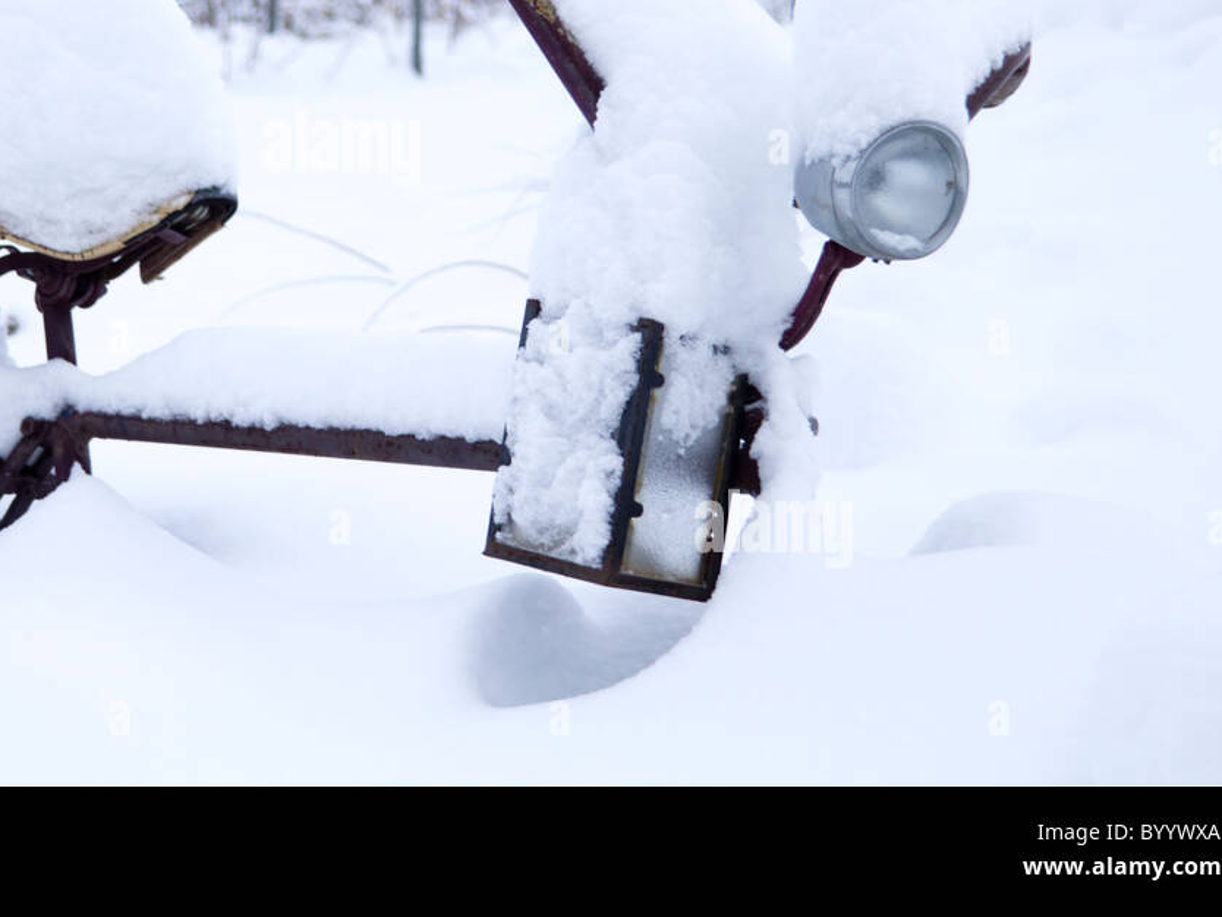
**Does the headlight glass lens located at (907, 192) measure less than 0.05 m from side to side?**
No

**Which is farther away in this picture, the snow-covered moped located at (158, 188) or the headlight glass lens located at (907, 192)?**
The snow-covered moped

